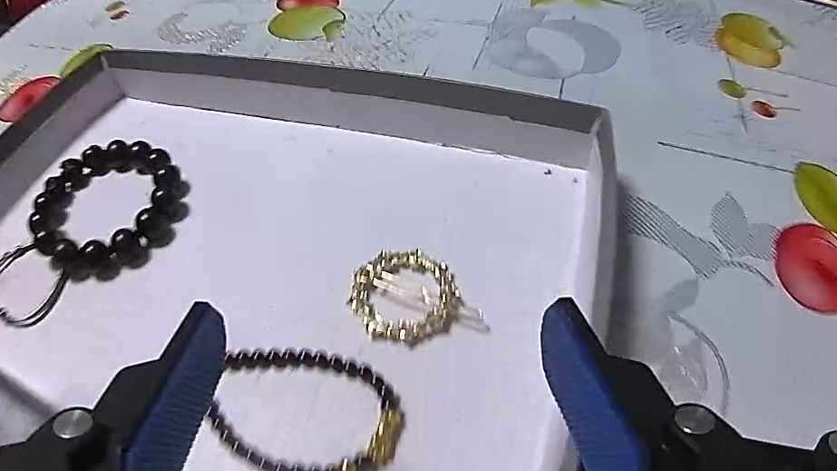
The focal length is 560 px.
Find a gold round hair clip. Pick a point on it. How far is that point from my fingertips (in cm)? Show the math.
Where the fingertips would meet: pixel (382, 327), depth ≈ 12.9 cm
Gold round hair clip: pixel (442, 308), depth ≈ 20.1 cm
Forward = object depth - fingertip depth = 20.1 - 12.9 = 7.2 cm
Right of the fingertips ≈ 2.2 cm
Down from the fingertips ≈ 1.3 cm
Total distance = sqrt(forward^2 + right^2 + down^2) = sqrt(7.2^2 + 2.2^2 + 1.3^2) = 7.6 cm
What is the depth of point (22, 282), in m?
0.223
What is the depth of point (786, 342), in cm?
17.5
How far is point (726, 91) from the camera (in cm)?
29.7
